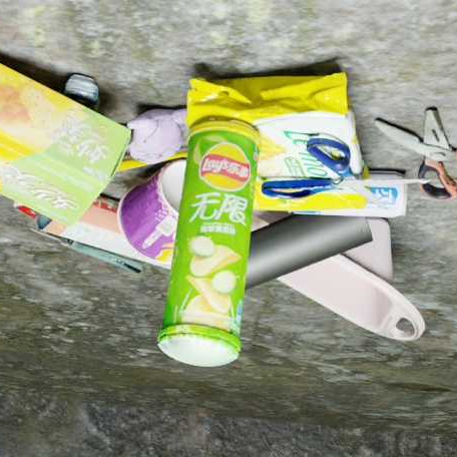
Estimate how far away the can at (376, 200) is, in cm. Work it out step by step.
Edge pixels: (293, 211), (400, 216)
Physical size across the line of sight ≈ 12.4 cm
Apparent size = sqrt((400 - 293)^2 + (216 - 211)^2) = 107 px
Focal length ≈ 920 px
Distance = focal length * physical size / apparent size = 920 * 12.4 / 107 = 106.6 cm
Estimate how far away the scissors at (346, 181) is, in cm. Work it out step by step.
Edge pixels: (261, 191), (430, 180)
Physical size across the line of sight ≈ 16.8 cm
Apparent size = sqrt((430 - 261)^2 + (191 - 180)^2) = 169 px
Distance = focal length * physical size / apparent size = 920 * 16.8 / 169 = 91.5 cm
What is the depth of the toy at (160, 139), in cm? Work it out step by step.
Edge pixels: (127, 126), (186, 126)
Physical size across the line of sight ≈ 6.4 cm
Apparent size = 186 - 127 = 59 px
Distance = focal length * physical size / apparent size = 920 * 6.4 / 59 = 99.8 cm
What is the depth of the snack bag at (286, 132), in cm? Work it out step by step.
Edge pixels: (186, 122), (354, 122)
Physical size across the line of sight ≈ 17.2 cm
Apparent size = 354 - 186 = 168 px
Distance = focal length * physical size / apparent size = 920 * 17.2 / 168 = 94.2 cm
